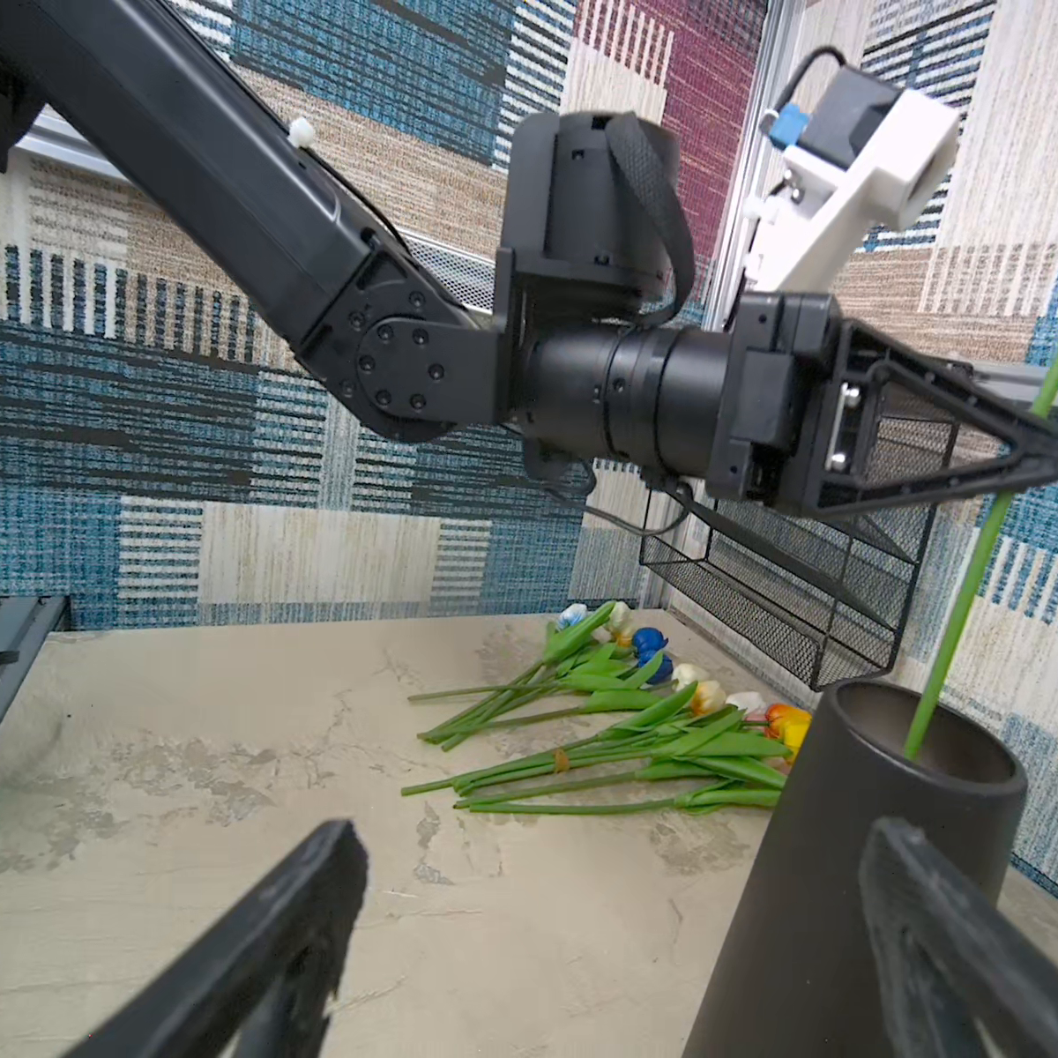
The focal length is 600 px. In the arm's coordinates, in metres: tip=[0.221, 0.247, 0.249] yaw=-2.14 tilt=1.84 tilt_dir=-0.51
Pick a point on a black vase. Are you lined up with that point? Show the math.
Black vase: at (791, 989)
Where the gripper would land, going straight down: below the image
Gap right in the image ≈ 0.093 m
Gap up in the image ≈ 0.099 m
Image right, in the arm's axes = (cos(yaw), sin(yaw)) = (cos(-2.14), sin(-2.14)) = (-0.539, -0.842)
Image up, in the arm's axes = (-sin(yaw), cos(yaw)) = (0.842, -0.539)
Move = gap right × image right + gap up × image up = 0.093 × (-0.539, -0.842) + 0.099 × (0.842, -0.539) = (0.033, -0.132) m
New position = tip + move = (0.221, 0.247) + (0.033, -0.132) = (0.254, 0.115) m
Distance to move = √(0.033² + (-0.132)²) = 0.136 m
Lined up (within 0.02 m)? 0.136 ≥ 0.02, so no
